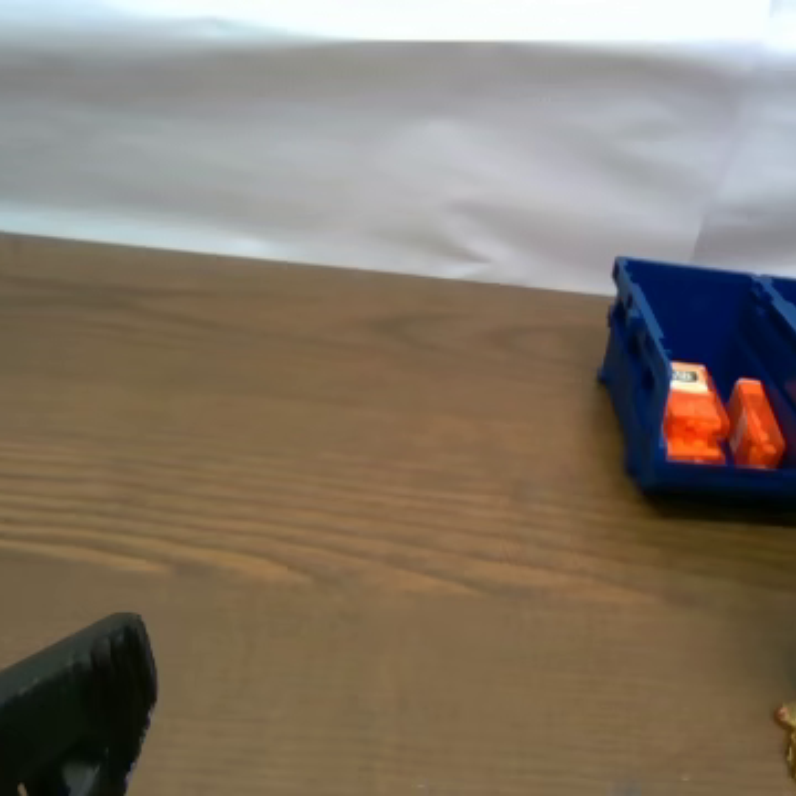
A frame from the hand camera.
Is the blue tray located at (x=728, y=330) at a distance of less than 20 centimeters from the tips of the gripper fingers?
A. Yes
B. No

B

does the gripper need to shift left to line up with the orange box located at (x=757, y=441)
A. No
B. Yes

A

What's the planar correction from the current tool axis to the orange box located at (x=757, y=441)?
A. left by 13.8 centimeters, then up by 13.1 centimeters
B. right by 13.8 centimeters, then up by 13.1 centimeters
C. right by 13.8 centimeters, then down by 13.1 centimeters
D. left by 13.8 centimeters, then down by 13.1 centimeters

C

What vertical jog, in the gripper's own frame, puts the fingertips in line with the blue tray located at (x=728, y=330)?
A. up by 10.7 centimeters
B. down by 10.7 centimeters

B

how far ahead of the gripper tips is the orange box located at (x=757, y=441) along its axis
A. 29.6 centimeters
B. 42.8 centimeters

A

